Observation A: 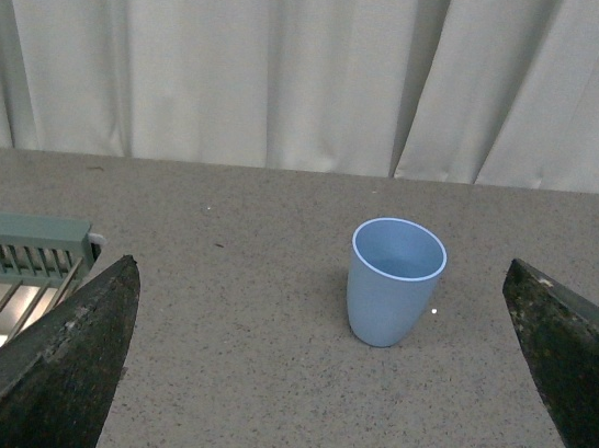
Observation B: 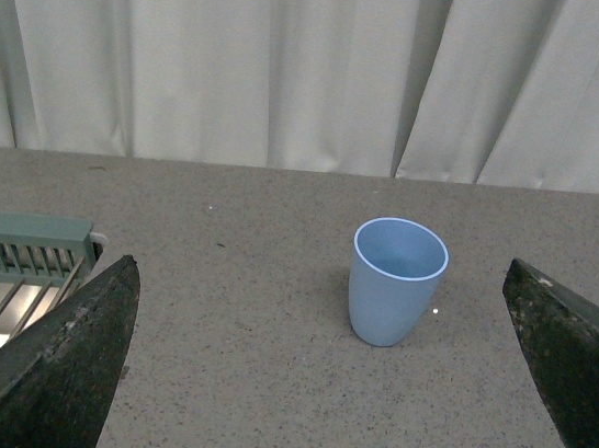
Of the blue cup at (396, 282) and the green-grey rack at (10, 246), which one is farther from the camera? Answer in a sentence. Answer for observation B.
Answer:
Of the green-grey rack at (10, 246) and the blue cup at (396, 282), the more remote from the camera is the green-grey rack.
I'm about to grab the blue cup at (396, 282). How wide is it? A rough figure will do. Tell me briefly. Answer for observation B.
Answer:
The blue cup at (396, 282) has a width of 72 mm.
